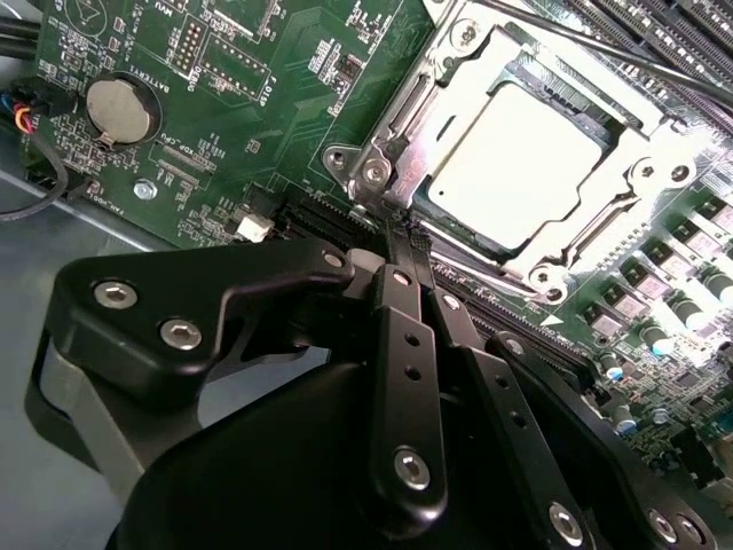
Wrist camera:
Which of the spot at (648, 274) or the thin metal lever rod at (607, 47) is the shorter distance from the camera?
thin metal lever rod at (607, 47)
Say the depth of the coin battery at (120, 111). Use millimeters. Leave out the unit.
140
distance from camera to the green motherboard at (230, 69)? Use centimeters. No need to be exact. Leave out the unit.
14
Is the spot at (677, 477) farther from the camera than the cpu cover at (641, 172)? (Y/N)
Y
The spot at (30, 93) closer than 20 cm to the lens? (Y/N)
Y
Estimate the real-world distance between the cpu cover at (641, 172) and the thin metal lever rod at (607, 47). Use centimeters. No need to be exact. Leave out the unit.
4
